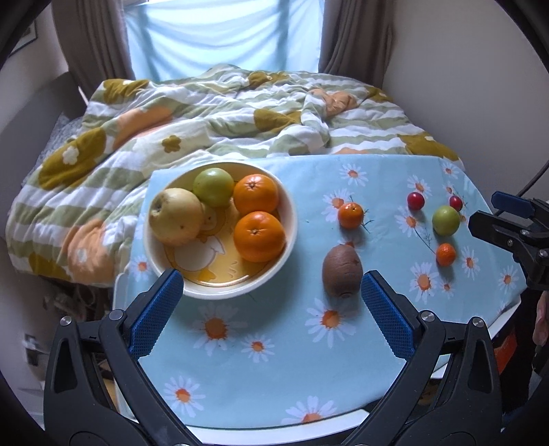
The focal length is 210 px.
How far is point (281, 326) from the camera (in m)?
0.21
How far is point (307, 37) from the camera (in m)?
1.08
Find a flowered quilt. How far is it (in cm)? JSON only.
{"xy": [237, 115], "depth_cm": 69.0}
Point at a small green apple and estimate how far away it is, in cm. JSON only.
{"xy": [212, 185], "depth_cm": 26.0}
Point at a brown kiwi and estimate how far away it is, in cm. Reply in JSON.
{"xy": [342, 267], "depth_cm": 22.0}
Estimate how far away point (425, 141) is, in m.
0.58
